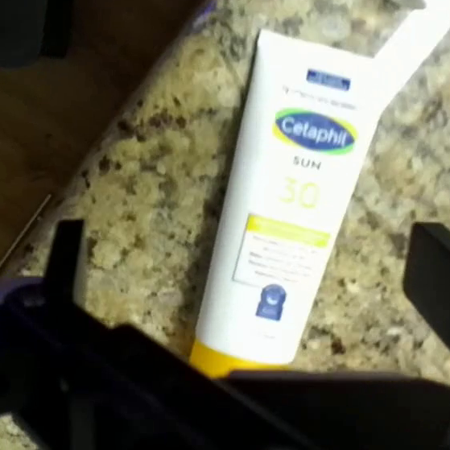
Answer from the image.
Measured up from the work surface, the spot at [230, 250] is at 0.022 m.
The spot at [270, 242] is 0.025 m above the work surface.
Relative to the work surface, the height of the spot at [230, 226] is 0.020 m.
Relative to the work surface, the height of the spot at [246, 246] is 0.024 m.
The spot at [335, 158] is 0.021 m above the work surface.
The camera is 0.254 m above the work surface.
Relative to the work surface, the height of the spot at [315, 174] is 0.023 m.
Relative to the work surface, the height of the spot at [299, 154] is 0.021 m.
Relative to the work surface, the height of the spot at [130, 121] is 0.000 m.
